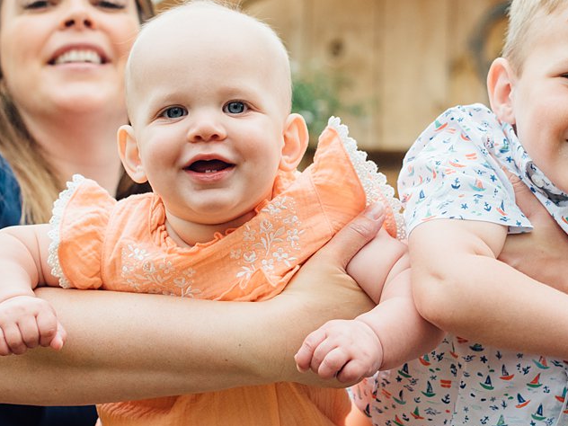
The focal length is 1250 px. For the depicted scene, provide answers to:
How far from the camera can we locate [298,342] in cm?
165

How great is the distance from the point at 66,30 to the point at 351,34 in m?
2.61

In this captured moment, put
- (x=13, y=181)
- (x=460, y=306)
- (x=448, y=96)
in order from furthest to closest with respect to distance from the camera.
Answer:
(x=448, y=96) → (x=13, y=181) → (x=460, y=306)

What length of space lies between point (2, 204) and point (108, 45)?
18.6 inches

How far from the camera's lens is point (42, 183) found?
2.31 metres

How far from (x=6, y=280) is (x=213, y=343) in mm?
278

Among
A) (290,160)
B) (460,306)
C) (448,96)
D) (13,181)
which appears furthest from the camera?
(448,96)

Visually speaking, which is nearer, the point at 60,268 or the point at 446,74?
the point at 60,268

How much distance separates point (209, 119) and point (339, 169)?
0.22 meters

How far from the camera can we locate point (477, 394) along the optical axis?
1754 mm

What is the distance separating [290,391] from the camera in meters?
1.80

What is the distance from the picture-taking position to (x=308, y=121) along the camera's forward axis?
4.49 metres

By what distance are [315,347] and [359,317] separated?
9cm

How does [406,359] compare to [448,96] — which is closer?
[406,359]

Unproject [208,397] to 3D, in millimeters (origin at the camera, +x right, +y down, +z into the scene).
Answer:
(-105, 261, 1788)

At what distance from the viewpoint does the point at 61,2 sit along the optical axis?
98.2 inches

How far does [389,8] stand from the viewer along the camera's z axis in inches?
196

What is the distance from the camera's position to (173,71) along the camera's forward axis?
1706mm

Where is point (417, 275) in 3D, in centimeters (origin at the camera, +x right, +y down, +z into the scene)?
(17, 8, 163)

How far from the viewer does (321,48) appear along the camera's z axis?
494 centimetres

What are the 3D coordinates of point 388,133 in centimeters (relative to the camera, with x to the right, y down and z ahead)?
(40, -31, 483)

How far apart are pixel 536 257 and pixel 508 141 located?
201mm

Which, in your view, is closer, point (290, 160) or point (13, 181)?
point (290, 160)
